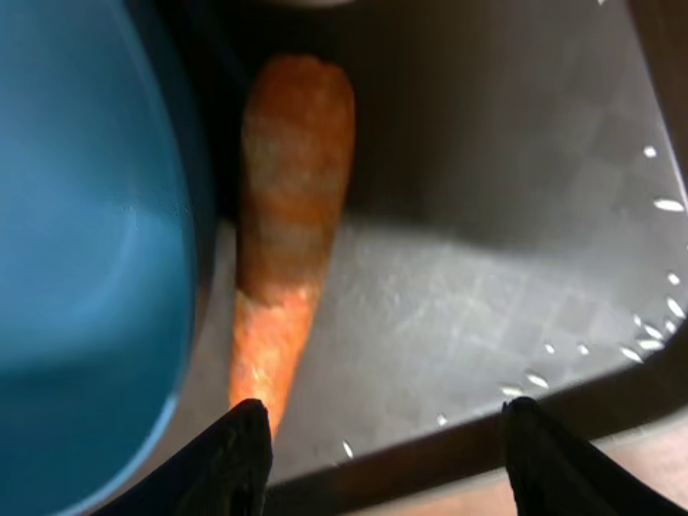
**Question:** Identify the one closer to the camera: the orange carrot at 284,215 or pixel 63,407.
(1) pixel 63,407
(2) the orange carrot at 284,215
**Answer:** 2

